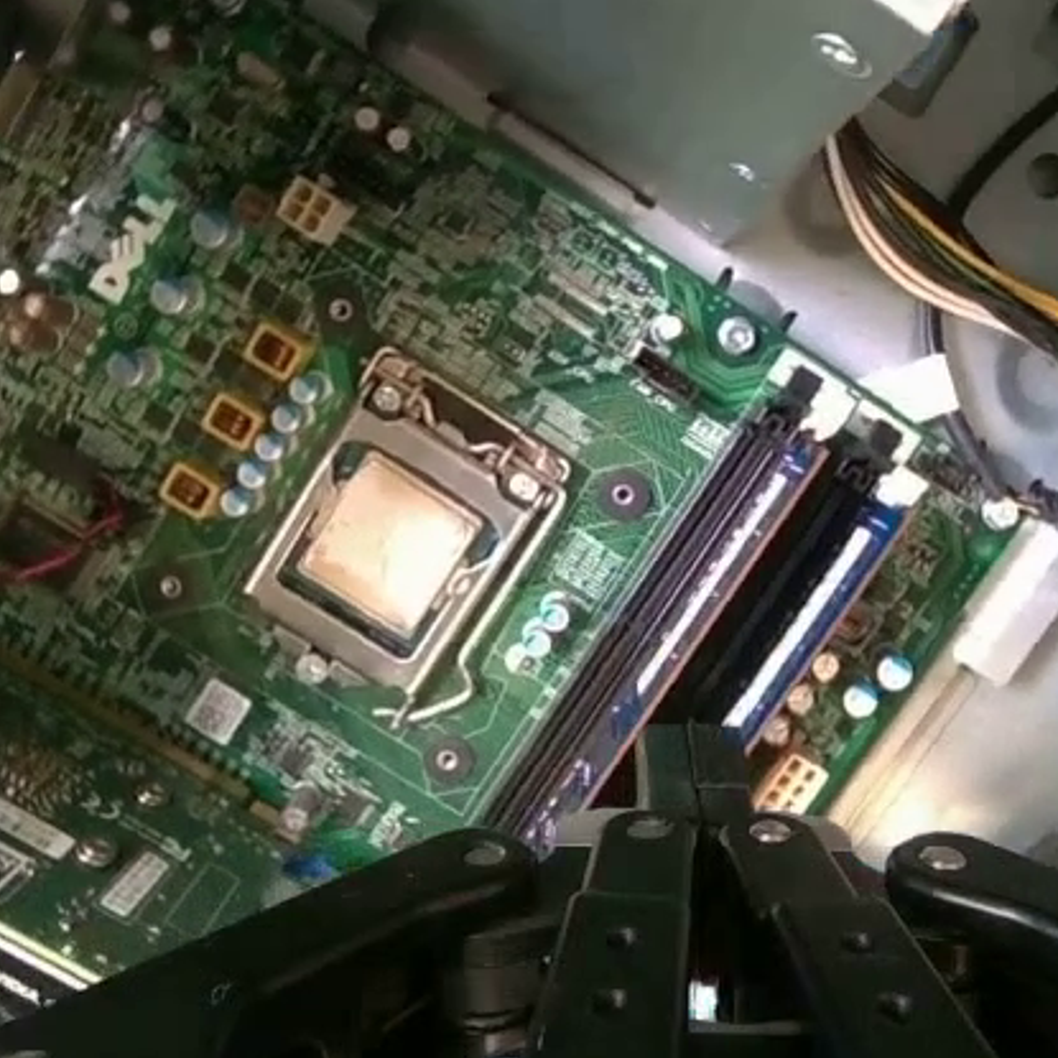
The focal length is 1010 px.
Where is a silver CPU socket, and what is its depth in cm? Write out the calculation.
Position in the image: (421, 516)
Edges: (339, 666), (484, 408)
Size in the image = √((484 - 339)² + (666 - 408)²) = 296 px
True size ≈ 6.7 cm
Distance from the camera = focal length × true size / size in the image = 1010 × 6.7 / 296 = 22.9 cm
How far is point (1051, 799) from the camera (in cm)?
25.6
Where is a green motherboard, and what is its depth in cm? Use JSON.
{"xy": [319, 429], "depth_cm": 22.4}
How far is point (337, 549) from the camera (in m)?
0.225
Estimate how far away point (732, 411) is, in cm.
22.6
